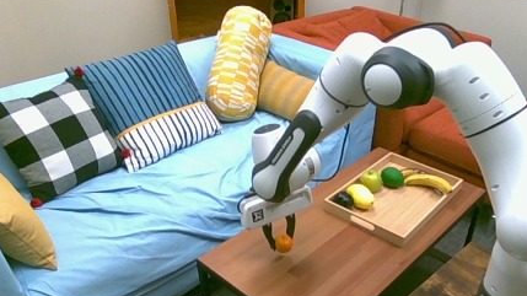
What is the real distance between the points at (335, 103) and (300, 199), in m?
0.395
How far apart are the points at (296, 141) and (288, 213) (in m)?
0.331
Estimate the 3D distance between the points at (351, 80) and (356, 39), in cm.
7.2
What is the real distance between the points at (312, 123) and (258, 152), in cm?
23.9
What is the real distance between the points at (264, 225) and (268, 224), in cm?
1.1
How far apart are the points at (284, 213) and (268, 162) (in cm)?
25.5
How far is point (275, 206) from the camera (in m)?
1.255
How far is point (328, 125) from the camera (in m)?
0.959
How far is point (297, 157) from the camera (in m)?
0.999
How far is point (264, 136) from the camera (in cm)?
113.3
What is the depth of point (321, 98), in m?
0.947
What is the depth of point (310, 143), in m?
0.973
